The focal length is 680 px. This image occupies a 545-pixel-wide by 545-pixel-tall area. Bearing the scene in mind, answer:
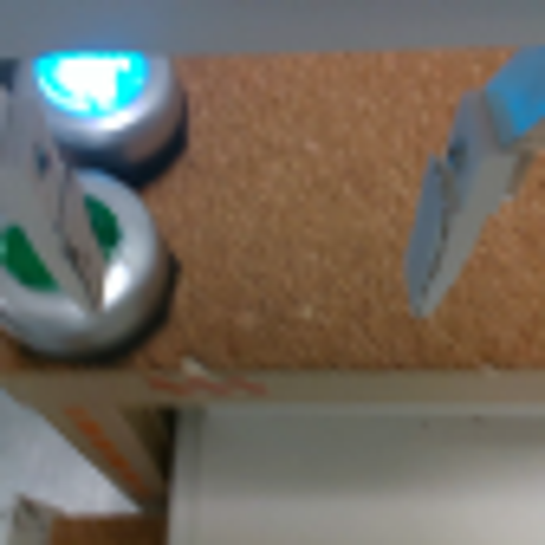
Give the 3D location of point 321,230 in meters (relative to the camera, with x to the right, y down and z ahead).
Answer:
(0.018, -0.019, 0.294)

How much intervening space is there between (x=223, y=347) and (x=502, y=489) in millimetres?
195

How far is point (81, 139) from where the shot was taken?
0.275 m

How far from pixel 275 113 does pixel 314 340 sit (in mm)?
117

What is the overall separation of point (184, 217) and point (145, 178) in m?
0.026

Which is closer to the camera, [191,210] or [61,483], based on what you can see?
[191,210]

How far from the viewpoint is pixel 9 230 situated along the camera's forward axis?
25.2 cm

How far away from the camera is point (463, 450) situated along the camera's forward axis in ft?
1.241

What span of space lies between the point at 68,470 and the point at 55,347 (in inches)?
19.72

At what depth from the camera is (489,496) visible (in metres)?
0.370

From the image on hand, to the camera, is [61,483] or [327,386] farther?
[61,483]

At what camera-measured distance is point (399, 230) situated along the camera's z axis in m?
0.292

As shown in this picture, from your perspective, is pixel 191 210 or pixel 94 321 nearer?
pixel 94 321

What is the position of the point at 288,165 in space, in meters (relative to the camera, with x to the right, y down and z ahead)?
(0.004, -0.049, 0.310)

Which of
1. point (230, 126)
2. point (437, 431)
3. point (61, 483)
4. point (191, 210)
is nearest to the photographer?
point (191, 210)

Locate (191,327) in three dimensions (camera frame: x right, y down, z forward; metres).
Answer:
(-0.035, 0.022, 0.274)

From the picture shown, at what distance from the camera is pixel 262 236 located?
29.3 cm

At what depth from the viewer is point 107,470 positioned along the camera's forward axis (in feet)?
1.366

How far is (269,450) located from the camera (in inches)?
14.92

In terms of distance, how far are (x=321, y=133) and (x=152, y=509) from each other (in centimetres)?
33.4

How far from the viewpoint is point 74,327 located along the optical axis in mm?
244

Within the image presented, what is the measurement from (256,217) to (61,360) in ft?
0.327

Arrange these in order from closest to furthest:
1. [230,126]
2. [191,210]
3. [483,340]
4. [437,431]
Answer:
[483,340] → [191,210] → [230,126] → [437,431]
